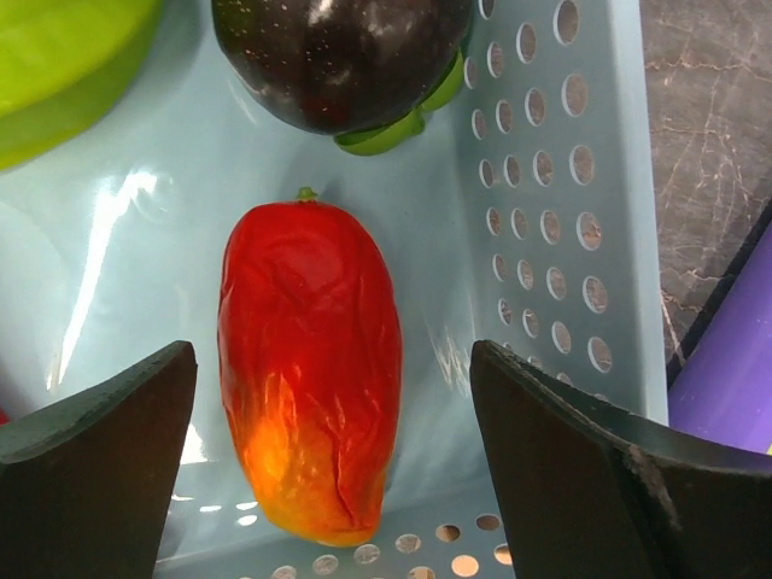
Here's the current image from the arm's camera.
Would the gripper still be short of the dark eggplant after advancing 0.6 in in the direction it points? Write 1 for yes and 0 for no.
1
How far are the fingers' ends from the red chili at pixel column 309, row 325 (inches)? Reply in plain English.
Distance from the claw tips to the red chili at pixel column 309, row 325 is estimated at 0.6 in.
